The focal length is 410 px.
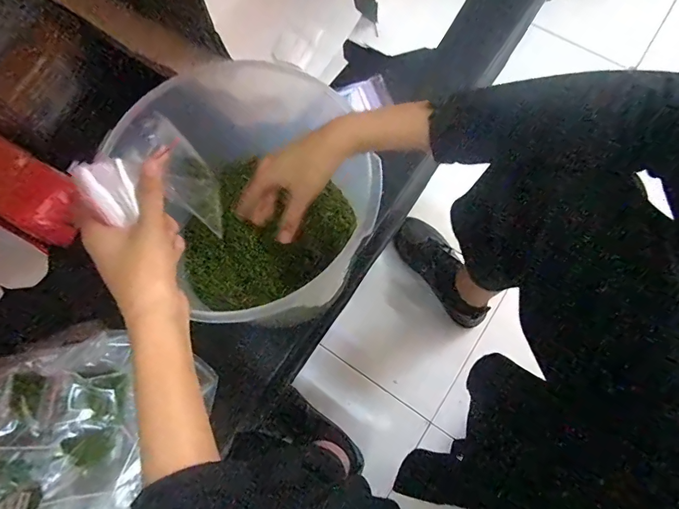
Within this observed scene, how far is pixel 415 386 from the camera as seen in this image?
2.427 feet

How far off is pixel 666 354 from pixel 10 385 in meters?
0.694

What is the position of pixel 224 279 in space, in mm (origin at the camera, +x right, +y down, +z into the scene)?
(-162, 35, 571)

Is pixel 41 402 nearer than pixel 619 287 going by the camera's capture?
No

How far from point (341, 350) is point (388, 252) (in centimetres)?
21.3

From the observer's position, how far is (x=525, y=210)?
0.368m

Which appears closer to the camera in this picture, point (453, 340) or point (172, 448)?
point (172, 448)

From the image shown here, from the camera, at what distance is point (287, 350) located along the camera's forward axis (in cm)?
58.1

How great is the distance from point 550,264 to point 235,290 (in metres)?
0.386

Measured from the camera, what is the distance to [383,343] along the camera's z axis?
0.769 metres

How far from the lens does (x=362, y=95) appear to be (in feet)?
2.380

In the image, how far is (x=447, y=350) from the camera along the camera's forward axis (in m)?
0.762

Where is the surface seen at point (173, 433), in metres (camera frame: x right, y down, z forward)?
(-0.096, 0.104, 0.236)

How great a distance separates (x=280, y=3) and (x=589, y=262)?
77.9 centimetres

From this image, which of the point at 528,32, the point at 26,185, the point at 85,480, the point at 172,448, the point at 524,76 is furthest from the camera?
the point at 524,76

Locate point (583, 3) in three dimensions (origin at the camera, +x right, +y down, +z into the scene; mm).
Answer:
(608, -625, 1010)

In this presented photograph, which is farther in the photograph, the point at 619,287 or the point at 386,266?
the point at 386,266

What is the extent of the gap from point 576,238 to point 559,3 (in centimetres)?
95.4

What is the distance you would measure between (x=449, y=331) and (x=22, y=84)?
0.895 m

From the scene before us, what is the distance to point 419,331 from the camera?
776 mm

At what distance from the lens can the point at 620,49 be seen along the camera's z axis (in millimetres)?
1052

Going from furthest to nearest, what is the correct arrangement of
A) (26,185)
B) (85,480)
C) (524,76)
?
1. (524,76)
2. (26,185)
3. (85,480)

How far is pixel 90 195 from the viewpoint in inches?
10.99
